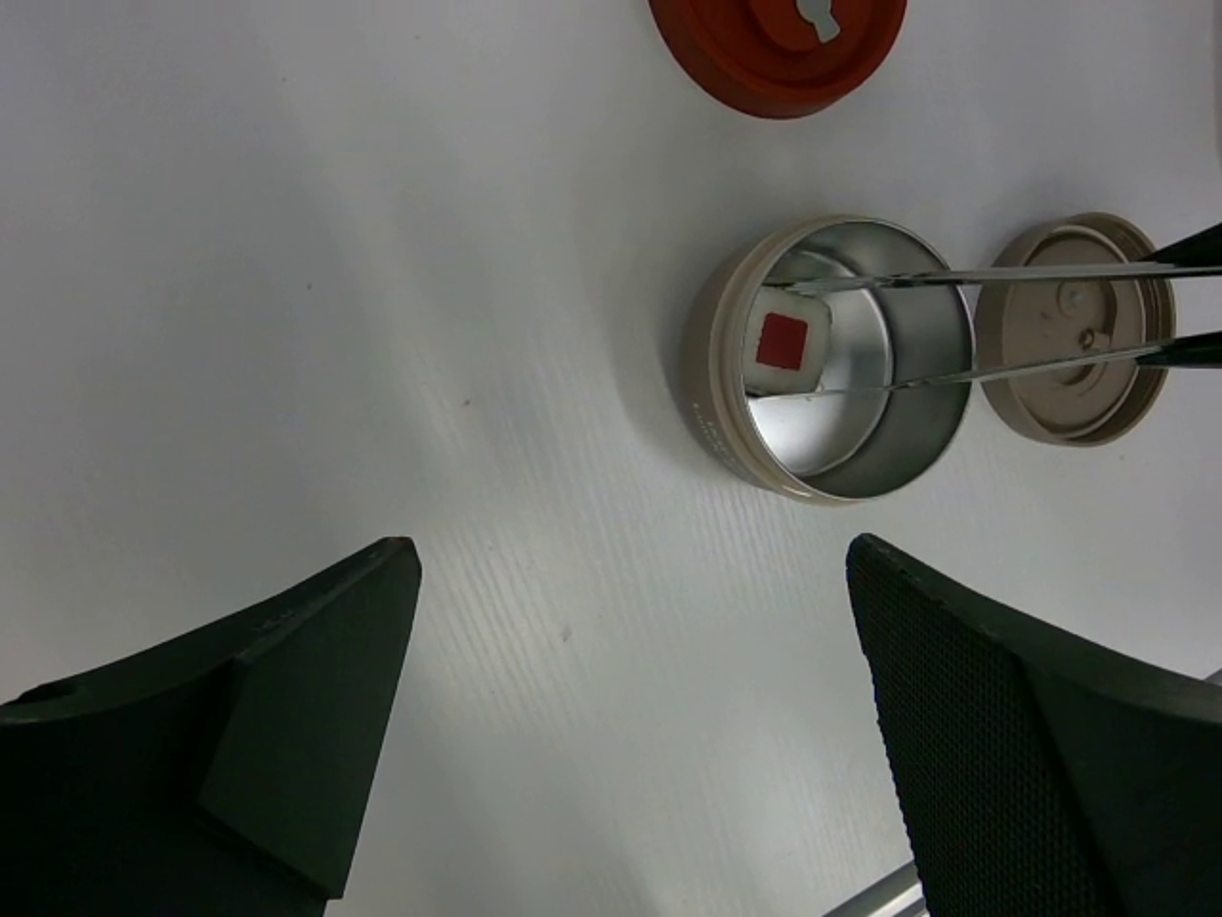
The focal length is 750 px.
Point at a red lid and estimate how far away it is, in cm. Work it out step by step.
Location: (778, 58)
Opposite edges: (676, 59), (883, 59)
Size in the image = 883 − 676 = 207 px
True size ≈ 9.0 cm
Depth = focal length × true size ÷ size in the image = 750 × 9.0 ÷ 207 = 32.6 cm
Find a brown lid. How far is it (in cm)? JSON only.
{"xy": [1028, 323], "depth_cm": 36.9}
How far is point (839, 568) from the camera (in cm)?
35.3
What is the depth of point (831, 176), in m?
0.333
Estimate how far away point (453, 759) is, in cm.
30.1
